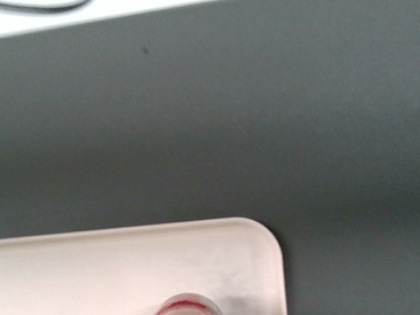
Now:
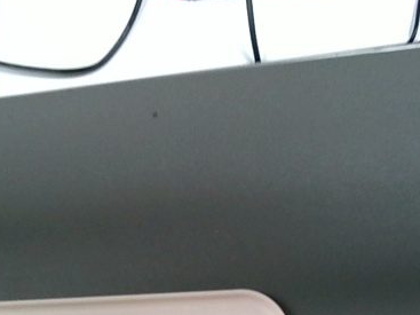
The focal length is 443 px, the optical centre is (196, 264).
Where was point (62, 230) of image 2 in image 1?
[61, 168]
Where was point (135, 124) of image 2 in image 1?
[127, 60]
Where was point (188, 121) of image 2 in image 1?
[178, 56]
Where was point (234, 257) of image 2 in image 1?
[227, 187]
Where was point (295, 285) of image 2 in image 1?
[286, 212]
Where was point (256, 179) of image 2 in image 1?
[247, 111]
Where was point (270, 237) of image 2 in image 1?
[261, 167]
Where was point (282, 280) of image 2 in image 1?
[273, 207]
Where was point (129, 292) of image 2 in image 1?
[129, 225]
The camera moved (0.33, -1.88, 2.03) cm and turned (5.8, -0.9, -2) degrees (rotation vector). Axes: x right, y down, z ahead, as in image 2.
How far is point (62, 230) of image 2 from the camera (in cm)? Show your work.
Same point in image 1: (61, 168)
Lens distortion: small
Corrected for the turn = (61, 168) rotated by (-5.8, 0.9, 2) degrees = (73, 210)
Disparity in y = 210 - 230 = -20 px
Pixels from centre = 210 - 264 = -54 px
Depth = (focal length * move down - pixels from centre * move ahead) / disparity = (443 * (-1.88) - (-54) * 2.03) / (-20) = (-832.84 - (-109.62)) / (-20) = -723.22 / (-20) = 36.2 cm
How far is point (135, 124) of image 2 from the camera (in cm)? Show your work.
Same point in image 1: (127, 60)
Lens distortion: small
Corrected for the turn = (127, 60) rotated by (-5.8, 0.9, 2) degrees = (143, 110)
Disparity in y = 110 - 124 = -14 px
Pixels from centre = 110 - 264 = -154 px
Depth = (focal length * move down - pixels from centre * move ahead) / disparity = (443 * (-1.88) - (-154) * 2.03) / (-14) = (-832.84 - (-312.62)) / (-14) = -520.22 / (-14) = 37.2 cm
